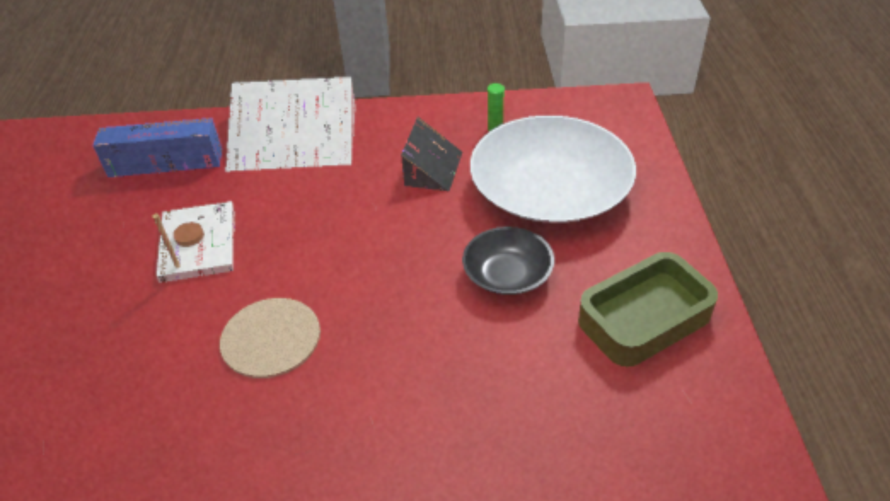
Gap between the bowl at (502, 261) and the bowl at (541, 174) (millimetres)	11
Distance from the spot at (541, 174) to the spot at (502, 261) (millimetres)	135
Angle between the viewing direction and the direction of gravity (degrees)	45
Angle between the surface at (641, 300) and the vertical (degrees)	90
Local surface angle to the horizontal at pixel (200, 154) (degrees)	90
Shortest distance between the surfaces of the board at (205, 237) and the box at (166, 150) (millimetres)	72
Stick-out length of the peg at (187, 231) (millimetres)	7
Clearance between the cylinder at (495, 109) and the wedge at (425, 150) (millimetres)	46
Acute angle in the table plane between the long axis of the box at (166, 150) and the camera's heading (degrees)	86
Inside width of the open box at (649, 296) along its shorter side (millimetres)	57
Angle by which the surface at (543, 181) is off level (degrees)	0
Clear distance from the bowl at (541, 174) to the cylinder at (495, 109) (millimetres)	25
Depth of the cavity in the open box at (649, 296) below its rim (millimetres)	20
